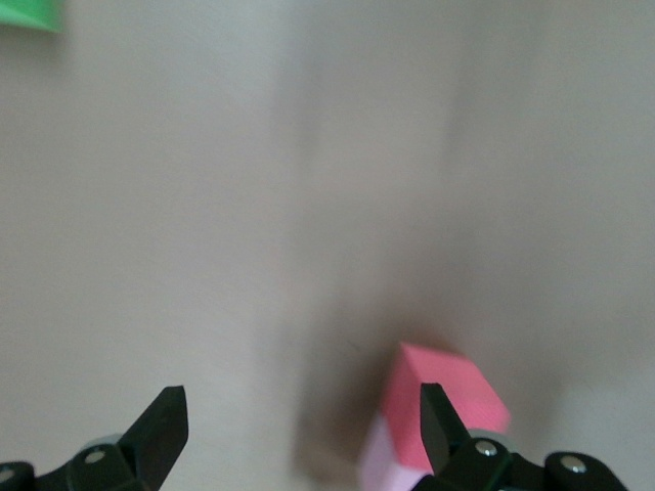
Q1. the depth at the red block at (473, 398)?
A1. It's 0.256m away.

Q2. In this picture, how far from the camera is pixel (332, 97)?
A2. Roughly 0.263m.

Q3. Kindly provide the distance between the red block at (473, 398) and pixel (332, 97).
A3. 0.218m

